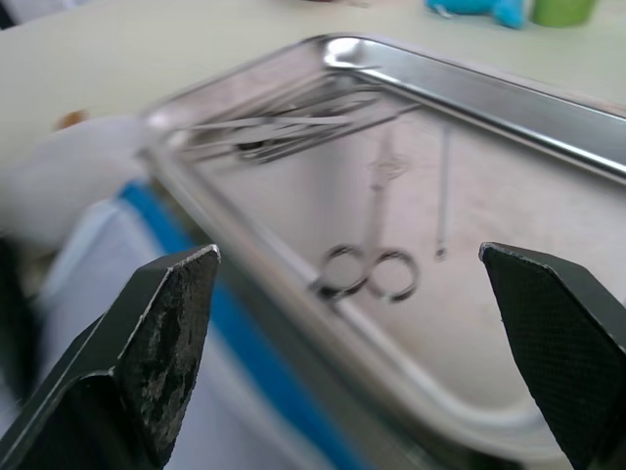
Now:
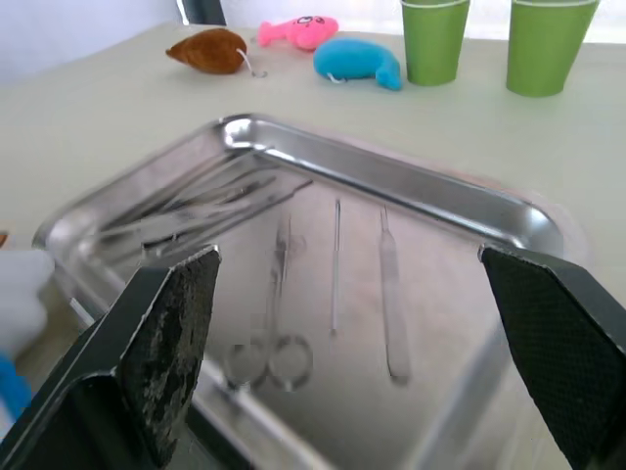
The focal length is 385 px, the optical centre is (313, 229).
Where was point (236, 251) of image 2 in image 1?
[333, 162]
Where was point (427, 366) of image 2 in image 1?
hidden
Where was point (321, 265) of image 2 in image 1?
[427, 186]
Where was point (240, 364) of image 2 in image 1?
[335, 270]
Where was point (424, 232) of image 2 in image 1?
[550, 166]
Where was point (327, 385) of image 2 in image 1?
[433, 301]
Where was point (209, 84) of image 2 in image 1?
[305, 10]
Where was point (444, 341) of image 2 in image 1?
hidden
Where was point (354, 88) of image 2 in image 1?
[466, 23]
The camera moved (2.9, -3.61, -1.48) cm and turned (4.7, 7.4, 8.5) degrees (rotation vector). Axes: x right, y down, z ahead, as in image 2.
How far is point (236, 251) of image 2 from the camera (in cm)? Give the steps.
Same point in image 1: (333, 162)
Lens distortion: small
With the camera's turn undone = (333, 162) rotated by (-4.7, -7.4, -8.5) degrees = (276, 195)
Shift in y = 195 − 251 = -56 px
Pixels from centre = 195 − 229 = -34 px
Depth = (focal length × move down − pixels from centre × move ahead) / shift = (385 × (-3.61) − (-34) × (-1.48)) / (-56) = (-1389.85 − 50.32) / (-56) = -1440.17 / (-56) = 25.7 cm
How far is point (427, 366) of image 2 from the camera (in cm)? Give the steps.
Same point in image 1: hidden, so can't triangulate
Depth ≈ 18.4 cm
